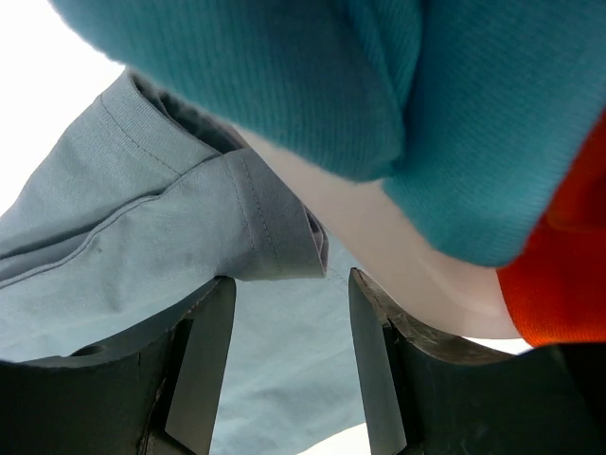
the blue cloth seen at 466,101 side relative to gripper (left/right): right
